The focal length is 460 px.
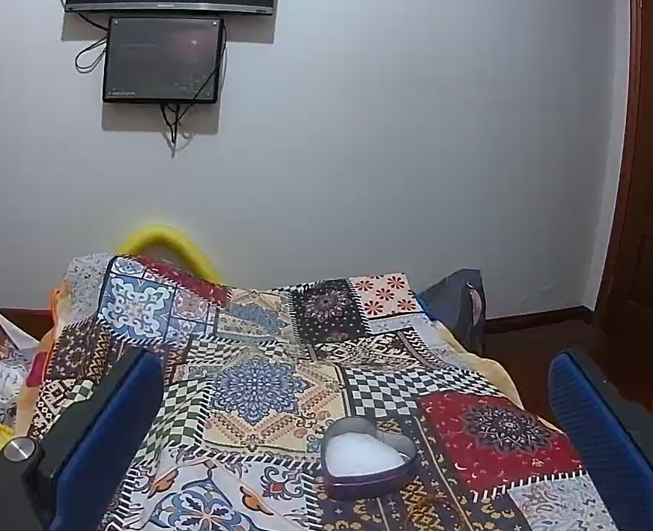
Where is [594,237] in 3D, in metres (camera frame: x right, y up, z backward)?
(1.396, 0.122, -2.118)

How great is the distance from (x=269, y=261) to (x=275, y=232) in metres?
0.113

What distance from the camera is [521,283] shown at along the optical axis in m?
2.066

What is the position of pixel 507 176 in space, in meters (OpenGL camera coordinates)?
(0.782, 0.376, -1.859)

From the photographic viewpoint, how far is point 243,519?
0.368m

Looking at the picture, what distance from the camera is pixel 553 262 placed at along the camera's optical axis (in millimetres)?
2085

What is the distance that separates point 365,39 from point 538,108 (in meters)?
0.858

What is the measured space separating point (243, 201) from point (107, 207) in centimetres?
49.5

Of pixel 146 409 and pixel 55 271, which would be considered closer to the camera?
pixel 146 409

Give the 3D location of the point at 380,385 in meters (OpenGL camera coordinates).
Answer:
(0.072, -0.163, -0.608)

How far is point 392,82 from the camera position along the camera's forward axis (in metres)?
1.606

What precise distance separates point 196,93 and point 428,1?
37.27 inches

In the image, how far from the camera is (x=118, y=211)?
150.6cm

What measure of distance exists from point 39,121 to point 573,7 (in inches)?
91.07

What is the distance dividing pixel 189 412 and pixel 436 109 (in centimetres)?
152.9

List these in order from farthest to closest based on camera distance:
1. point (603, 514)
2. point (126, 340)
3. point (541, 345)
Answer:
point (541, 345)
point (126, 340)
point (603, 514)

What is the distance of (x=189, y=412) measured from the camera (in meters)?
0.499

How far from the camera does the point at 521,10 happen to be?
5.337 ft

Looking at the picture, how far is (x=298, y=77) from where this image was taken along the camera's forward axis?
1518mm

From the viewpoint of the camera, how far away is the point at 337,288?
1047 millimetres

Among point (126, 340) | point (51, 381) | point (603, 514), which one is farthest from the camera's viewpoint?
point (126, 340)

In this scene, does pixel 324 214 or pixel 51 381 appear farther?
pixel 324 214

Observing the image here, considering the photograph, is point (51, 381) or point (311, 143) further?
point (311, 143)
